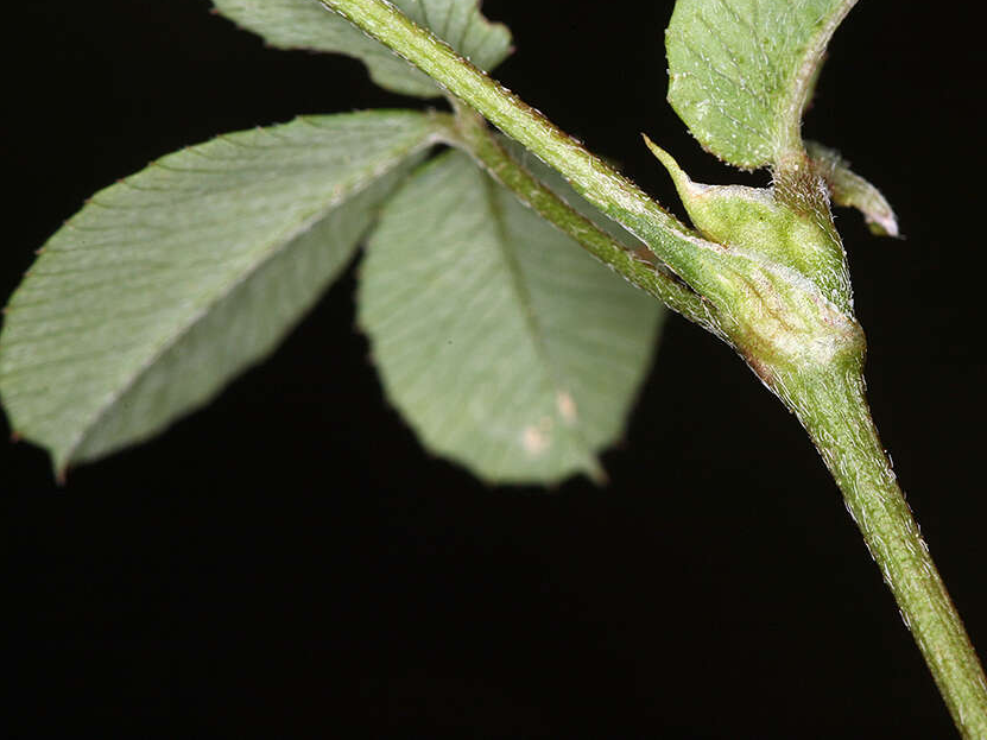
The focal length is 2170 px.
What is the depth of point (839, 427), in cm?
3.3
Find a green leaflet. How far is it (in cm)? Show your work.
Pixel: (190, 276)
Edges: (8, 415), (411, 112)
Apparent size = √((411 - 8)² + (415 - 112)²) = 504 px
Actual size ≈ 1.0 cm
Depth = focal length × actual size / apparent size = 2170 × 1.0 / 504 = 4.3 cm
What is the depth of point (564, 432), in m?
0.05
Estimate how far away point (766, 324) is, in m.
0.03
